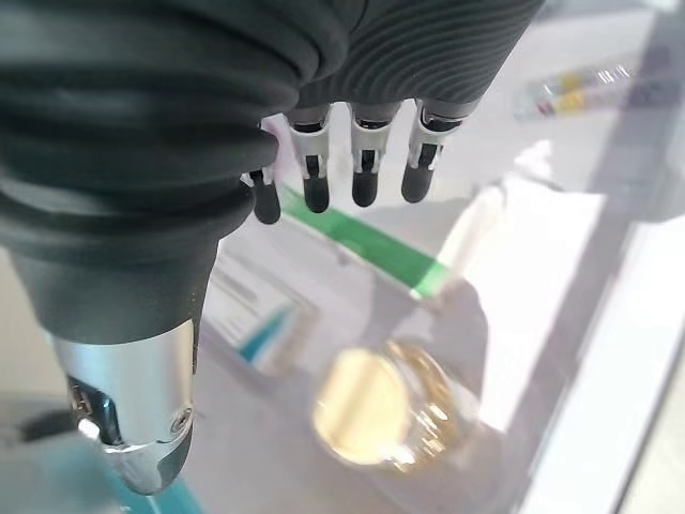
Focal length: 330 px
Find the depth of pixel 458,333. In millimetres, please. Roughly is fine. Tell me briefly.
Roughly 218 mm from the viewpoint.
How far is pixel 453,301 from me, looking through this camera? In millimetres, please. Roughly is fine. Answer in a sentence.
It's about 225 mm away.
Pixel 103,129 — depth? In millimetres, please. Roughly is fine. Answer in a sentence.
It's about 46 mm away.
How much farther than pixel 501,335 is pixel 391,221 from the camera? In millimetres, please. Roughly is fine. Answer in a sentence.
Pixel 391,221 is 66 mm farther back.
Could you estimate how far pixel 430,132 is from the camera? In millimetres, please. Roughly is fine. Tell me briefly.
About 123 mm from the camera.
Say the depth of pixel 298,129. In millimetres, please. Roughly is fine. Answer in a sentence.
That's 135 mm.
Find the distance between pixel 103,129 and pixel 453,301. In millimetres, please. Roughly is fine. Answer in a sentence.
I'd say 216 mm.
